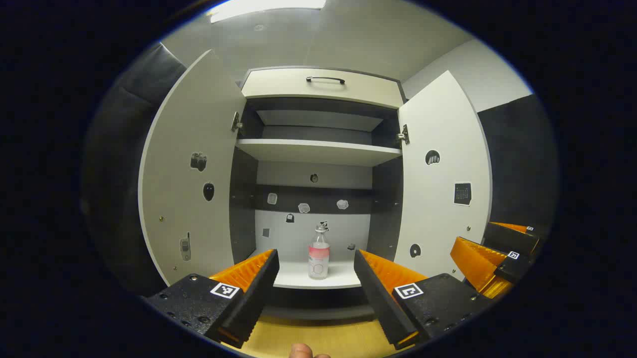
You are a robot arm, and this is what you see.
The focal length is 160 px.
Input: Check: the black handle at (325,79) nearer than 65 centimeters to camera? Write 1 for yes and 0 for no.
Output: 1
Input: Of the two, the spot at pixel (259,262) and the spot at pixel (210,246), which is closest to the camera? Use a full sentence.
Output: Looking at the spot at pixel (259,262) and the spot at pixel (210,246), the camera sits closer to the spot at pixel (259,262).
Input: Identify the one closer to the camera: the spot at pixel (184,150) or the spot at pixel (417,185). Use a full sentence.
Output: The nearer to the camera, of the spot at pixel (184,150) and the spot at pixel (417,185), is the spot at pixel (184,150).
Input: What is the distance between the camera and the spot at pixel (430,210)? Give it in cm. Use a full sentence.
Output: Measured from the camera, the spot at pixel (430,210) is 27 centimeters away.
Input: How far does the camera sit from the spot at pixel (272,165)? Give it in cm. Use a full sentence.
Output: The z-distance from the camera to the spot at pixel (272,165) is 64 centimeters.
